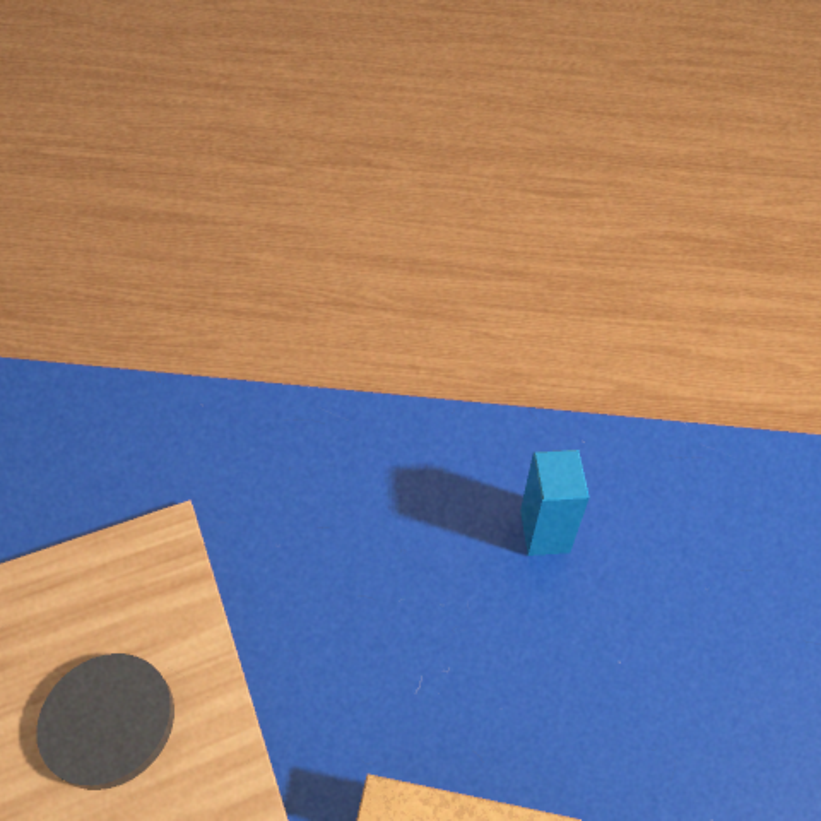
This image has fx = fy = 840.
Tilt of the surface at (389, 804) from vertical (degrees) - 90°
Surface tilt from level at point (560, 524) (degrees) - 90°
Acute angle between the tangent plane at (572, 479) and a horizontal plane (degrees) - 0°
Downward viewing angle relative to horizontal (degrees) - 54°
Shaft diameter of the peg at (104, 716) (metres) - 0.05 m
